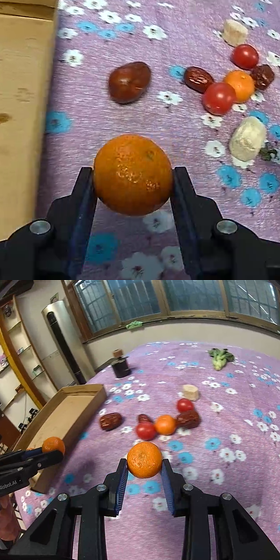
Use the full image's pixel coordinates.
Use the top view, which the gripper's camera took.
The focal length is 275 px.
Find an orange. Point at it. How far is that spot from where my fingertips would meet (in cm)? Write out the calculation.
Where the fingertips would meet: at (131, 175), depth ≈ 13.1 cm
Orange: at (133, 175), depth ≈ 10.3 cm
Ahead = object depth - fingertip depth = 10.3 - 13.1 = -2.8 cm
Right of the fingertips ≈ 0.1 cm
Down from the fingertips ≈ -0.7 cm
Straight-line distance = sqrt(ahead^2 + right^2 + down^2) = sqrt((-2.8)^2 + 0.1^2 + (-0.7)^2) = 2.9 cm
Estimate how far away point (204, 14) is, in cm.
35.3
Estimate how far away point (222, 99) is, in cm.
23.1
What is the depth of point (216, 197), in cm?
19.3
